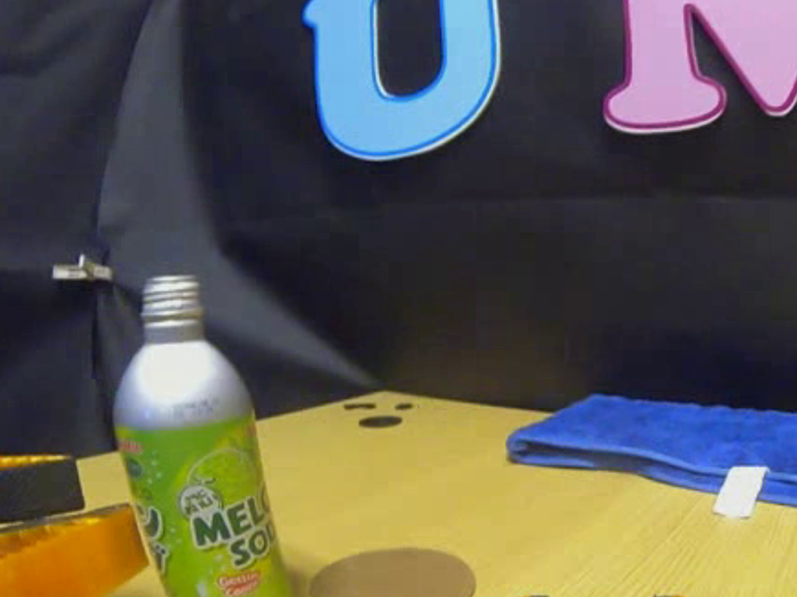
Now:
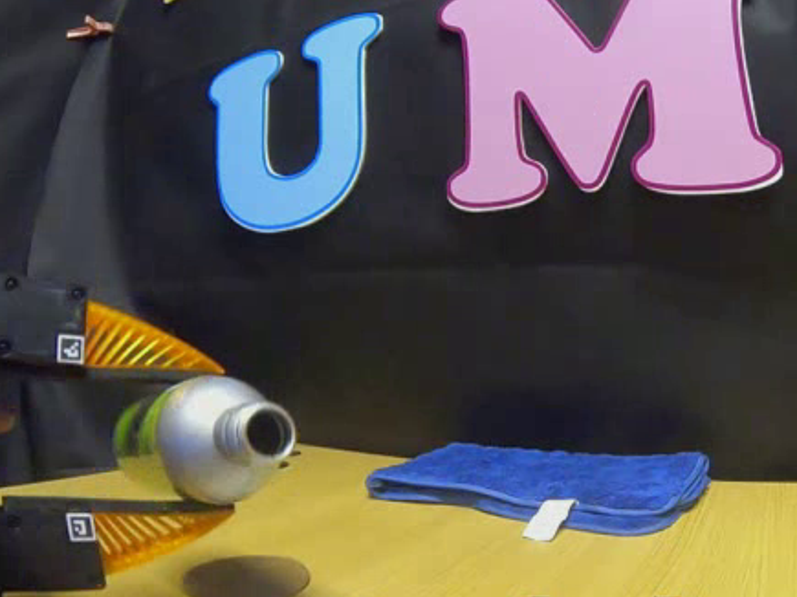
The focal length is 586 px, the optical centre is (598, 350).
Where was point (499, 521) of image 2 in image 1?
[677, 491]
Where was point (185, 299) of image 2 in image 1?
[285, 238]
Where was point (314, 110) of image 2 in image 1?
[434, 26]
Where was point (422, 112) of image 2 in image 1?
[566, 28]
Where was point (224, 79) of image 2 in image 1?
[322, 0]
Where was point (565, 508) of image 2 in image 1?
[757, 477]
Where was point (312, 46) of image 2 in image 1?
out of view
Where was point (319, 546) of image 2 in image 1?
[466, 523]
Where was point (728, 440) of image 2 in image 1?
out of view
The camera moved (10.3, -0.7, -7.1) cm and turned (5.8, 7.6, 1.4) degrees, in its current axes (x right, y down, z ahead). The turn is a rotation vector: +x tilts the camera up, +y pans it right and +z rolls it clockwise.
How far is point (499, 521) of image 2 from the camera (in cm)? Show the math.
Match in image 1: (677, 491)
Lens distortion: too large to triangulate
Depth ≈ 54.4 cm
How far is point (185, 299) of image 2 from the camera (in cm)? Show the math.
Match in image 1: (285, 238)
Lens distortion: too large to triangulate
Depth ≈ 85.0 cm
